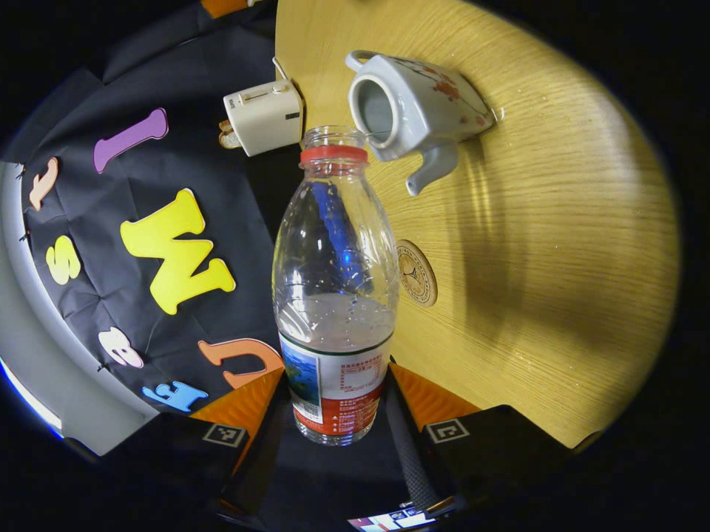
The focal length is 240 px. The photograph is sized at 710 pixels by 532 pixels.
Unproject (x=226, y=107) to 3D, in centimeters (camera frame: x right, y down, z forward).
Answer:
(-23.9, -35.4, 30.7)

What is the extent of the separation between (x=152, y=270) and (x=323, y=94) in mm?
696

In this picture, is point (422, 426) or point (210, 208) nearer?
point (422, 426)

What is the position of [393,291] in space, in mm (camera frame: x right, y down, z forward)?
(17, 13, 103)

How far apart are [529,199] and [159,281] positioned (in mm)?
825

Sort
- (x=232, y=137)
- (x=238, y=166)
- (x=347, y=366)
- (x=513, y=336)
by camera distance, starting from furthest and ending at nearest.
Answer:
(x=238, y=166) → (x=232, y=137) → (x=513, y=336) → (x=347, y=366)

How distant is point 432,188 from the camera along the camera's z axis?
0.701 feet

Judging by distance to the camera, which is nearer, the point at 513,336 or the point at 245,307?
the point at 513,336

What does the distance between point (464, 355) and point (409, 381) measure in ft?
0.682

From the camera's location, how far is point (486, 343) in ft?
0.713

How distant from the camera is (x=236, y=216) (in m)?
0.552

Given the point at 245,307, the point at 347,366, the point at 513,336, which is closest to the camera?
the point at 347,366

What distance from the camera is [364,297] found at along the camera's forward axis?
93mm

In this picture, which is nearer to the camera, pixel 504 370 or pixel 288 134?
pixel 504 370

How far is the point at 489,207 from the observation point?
6.06 inches

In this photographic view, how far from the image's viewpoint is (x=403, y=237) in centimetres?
31.7

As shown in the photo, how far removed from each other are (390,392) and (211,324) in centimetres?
70.0

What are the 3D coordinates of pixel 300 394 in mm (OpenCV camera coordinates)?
(-28, 78, 106)

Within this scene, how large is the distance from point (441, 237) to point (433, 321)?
0.553ft

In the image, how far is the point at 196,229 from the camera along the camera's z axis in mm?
531

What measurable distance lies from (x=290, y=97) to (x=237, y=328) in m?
0.706

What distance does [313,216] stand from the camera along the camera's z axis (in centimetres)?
9.0

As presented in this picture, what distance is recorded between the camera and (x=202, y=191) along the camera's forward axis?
20.24 inches
